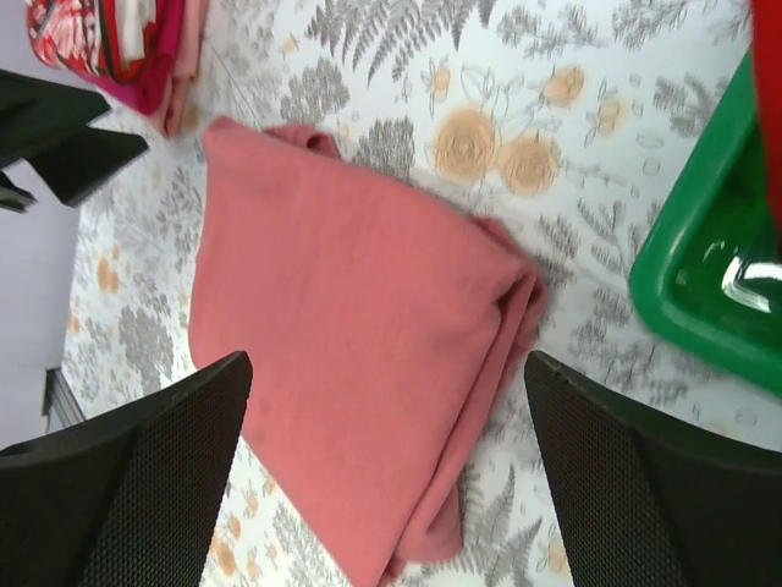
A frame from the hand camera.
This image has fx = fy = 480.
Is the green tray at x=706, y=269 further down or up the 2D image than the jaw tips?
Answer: Up.
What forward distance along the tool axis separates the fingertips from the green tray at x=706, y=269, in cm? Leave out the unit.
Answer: 4.4
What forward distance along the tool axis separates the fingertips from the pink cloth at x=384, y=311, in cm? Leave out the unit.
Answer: 7.9
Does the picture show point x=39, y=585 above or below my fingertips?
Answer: Below.
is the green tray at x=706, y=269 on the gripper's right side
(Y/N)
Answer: Y.
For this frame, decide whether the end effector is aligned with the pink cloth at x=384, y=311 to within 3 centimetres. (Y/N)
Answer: N.
